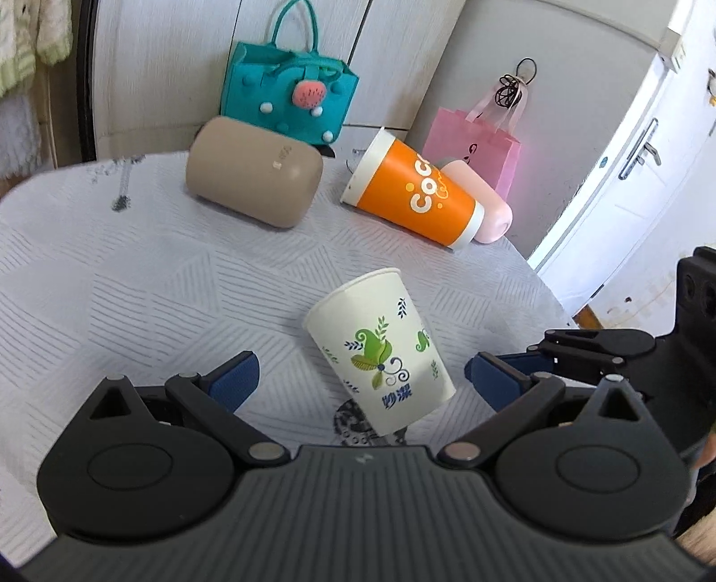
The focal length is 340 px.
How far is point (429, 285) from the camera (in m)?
0.30
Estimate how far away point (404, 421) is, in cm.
16.4
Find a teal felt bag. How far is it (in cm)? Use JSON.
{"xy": [299, 96], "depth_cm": 61.9}
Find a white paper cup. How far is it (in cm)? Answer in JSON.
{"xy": [369, 330], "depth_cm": 16.6}
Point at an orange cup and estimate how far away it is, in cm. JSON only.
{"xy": [394, 182], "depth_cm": 30.2}
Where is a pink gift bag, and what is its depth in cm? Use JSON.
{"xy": [488, 148], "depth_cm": 82.2}
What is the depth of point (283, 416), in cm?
17.7
